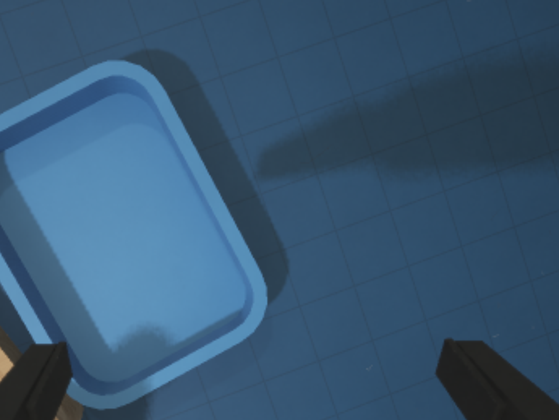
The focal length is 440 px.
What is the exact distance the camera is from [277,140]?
27.2 centimetres

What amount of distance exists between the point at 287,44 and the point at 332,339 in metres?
0.175

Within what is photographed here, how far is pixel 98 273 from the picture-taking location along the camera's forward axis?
9.28 inches

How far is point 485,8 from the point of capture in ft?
1.017

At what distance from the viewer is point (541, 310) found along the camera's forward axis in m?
0.301

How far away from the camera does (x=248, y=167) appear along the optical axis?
266 millimetres

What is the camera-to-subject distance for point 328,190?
27.6cm

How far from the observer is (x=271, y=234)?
0.265 m

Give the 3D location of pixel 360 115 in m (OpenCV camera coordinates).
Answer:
(0.044, -0.053, 0.285)

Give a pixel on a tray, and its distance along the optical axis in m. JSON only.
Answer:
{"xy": [109, 232], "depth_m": 0.240}

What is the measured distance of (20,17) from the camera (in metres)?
0.244

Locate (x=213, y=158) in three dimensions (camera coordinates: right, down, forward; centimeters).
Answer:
(-4.0, -2.9, 26.2)
